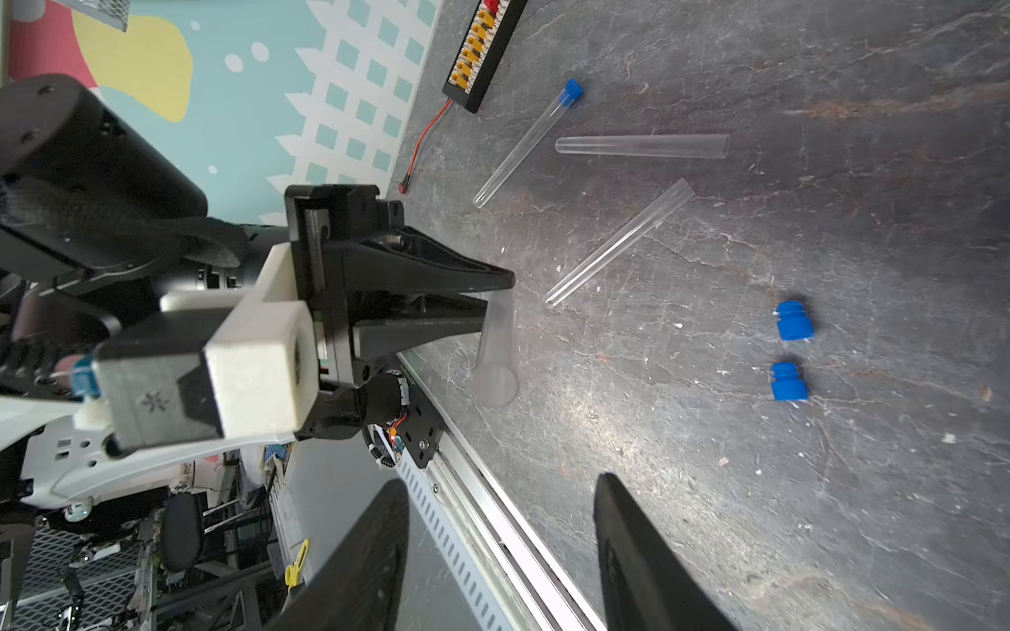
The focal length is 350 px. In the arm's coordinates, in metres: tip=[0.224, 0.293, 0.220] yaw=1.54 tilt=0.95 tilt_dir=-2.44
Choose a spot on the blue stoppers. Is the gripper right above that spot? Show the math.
Blue stoppers: pixel (793, 321)
Going straight down, the gripper lands at: (705, 429)
Offset right in the picture ~ 0.055 m
Offset up in the picture ~ 0.063 m
Picture right, in the arm's axes = (cos(yaw), sin(yaw)) = (cos(1.54), sin(1.54)) = (0.031, 1.000)
Picture up, in the arm's axes = (-sin(yaw), cos(yaw)) = (-1.000, 0.031)
Move = offset right * picture right + offset up * picture up = 0.055 * (0.031, 1.000) + 0.063 * (-1.000, 0.031) = (-0.061, 0.057) m
Goal = tip + move = (0.224, 0.293) + (-0.061, 0.057) = (0.163, 0.350) m
Length of the move = sqrt((-0.061)**2 + 0.057**2) = 0.083 m
Lined up (within 0.02 m)? 0.083 >= 0.02, so no
